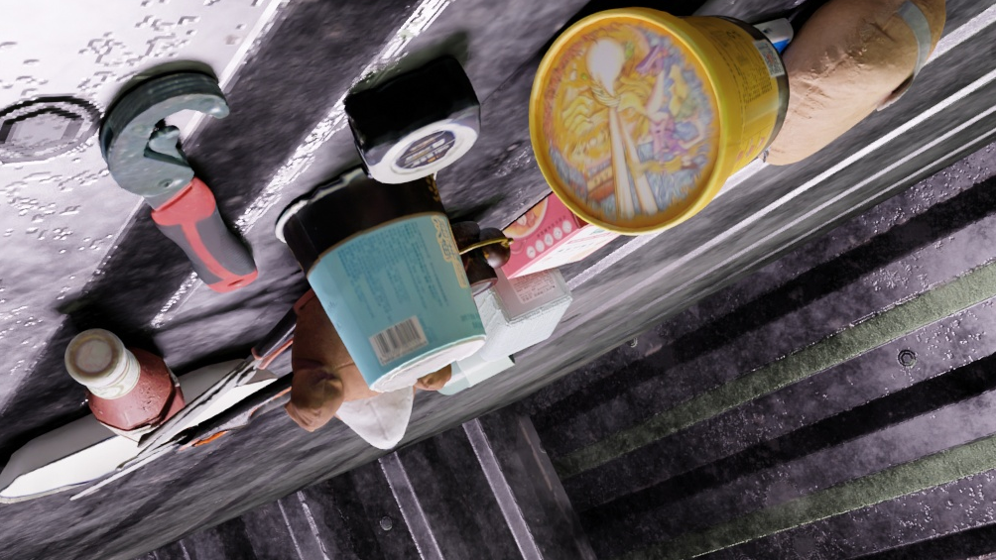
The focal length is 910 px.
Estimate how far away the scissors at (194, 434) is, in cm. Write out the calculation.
Opposite edges: (72, 500), (248, 363)
Physical size across the line of sight ≈ 19.5 cm
Size in pixels = √((248 - 72)² + (500 - 363)²) = 223 px
Depth = focal length · physical size / size in pixels = 910 · 19.5 / 223 = 79.6 cm
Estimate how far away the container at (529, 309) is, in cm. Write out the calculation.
Opposite edges: (474, 298), (572, 298)
Physical size across the line of sight ≈ 10.1 cm
Size in pixels = 572 - 474 = 98 px
Depth = focal length · physical size / size in pixels = 910 · 10.1 / 98 = 93.8 cm
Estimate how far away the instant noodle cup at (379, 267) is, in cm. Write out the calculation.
Opposite edges: (341, 174), (445, 366)
Physical size across the line of sight ≈ 13.7 cm
Size in pixels = √((445 - 341)² + (366 - 174)²) = 218 px
Depth = focal length · physical size / size in pixels = 910 · 13.7 / 218 = 57.2 cm
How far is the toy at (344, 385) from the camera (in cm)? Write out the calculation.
Opposite edges: (295, 303), (444, 386)
Physical size across the line of sight ≈ 13.1 cm
Size in pixels = √((444 - 295)² + (386 - 303)²) = 171 px
Depth = focal length · physical size / size in pixels = 910 · 13.1 / 171 = 69.7 cm
